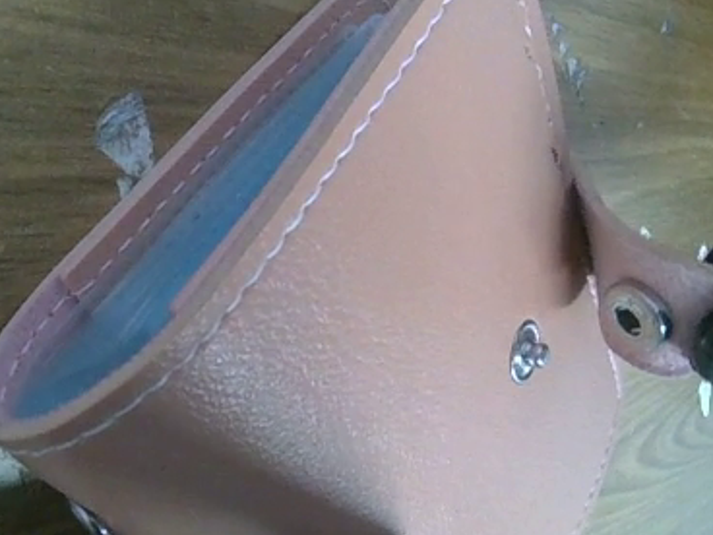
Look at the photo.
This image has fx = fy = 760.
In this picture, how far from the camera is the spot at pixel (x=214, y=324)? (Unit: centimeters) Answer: 6.4 centimeters.
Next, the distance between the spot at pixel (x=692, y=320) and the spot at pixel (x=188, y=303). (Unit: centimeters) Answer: 6.5 centimeters.
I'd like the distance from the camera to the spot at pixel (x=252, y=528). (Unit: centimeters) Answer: 7.5 centimeters.
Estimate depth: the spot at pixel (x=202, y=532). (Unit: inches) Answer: 2.8 inches.
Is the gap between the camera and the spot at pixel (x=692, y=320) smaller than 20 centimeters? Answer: Yes.
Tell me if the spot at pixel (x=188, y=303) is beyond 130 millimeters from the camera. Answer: No.
